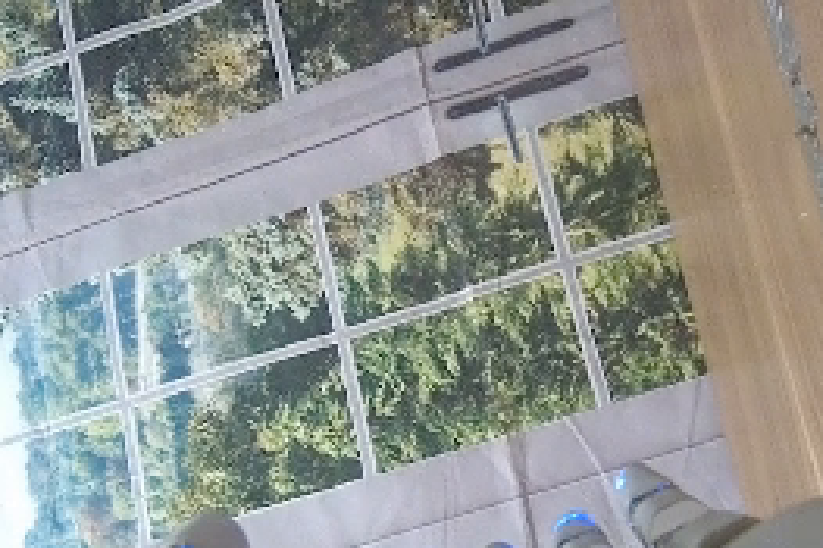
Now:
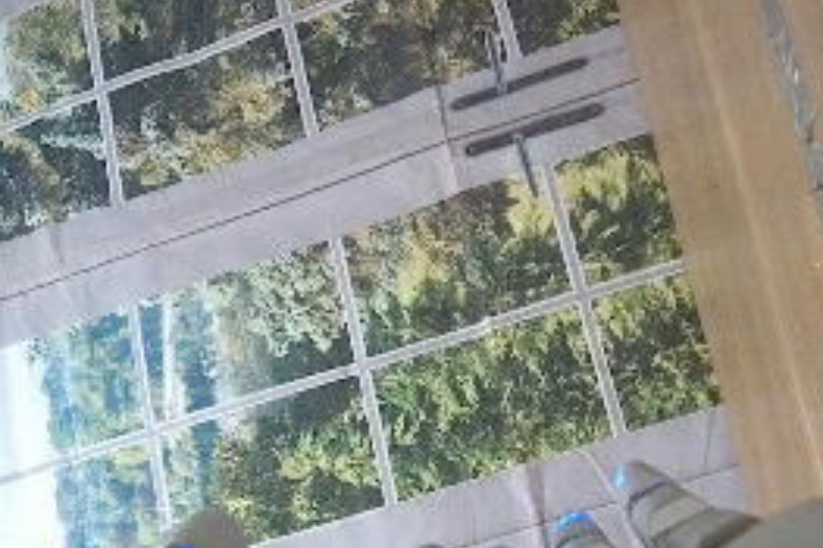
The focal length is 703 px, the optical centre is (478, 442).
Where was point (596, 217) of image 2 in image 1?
[580, 182]
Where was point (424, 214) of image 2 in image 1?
[404, 179]
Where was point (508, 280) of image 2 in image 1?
[491, 246]
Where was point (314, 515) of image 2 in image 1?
[291, 487]
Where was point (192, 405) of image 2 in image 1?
[166, 375]
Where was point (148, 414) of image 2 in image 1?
[121, 385]
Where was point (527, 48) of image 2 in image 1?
[511, 8]
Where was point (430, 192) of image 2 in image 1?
[410, 157]
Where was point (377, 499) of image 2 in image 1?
[356, 471]
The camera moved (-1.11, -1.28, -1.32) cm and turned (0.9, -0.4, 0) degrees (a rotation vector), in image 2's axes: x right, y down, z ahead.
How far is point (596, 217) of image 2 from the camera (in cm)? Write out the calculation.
In image 1: (580, 182)
Lens distortion: small, but non-square pixels can throw off triangulation
Depth by eye ≈ 60.4 cm
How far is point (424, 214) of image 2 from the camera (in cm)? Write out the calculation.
In image 1: (404, 179)
Lens distortion: small, but non-square pixels can throw off triangulation
Depth by eye ≈ 62.5 cm
